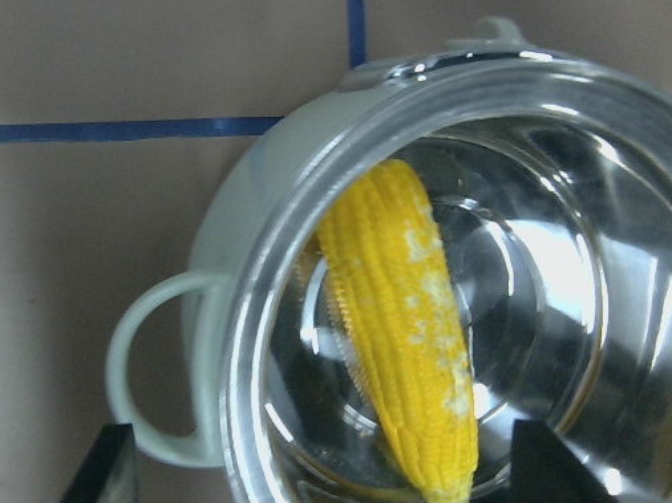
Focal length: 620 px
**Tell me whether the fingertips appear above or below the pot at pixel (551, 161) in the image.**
below

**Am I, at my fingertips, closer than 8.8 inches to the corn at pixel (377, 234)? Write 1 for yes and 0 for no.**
1

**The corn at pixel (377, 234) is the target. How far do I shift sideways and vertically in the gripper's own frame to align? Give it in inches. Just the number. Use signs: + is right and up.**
+1.3, +1.5

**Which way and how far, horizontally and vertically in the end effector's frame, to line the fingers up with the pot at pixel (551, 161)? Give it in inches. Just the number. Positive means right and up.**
+5.1, +2.7

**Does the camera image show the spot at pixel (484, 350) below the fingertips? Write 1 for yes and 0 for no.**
0

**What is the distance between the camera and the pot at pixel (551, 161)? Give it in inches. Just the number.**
12.4

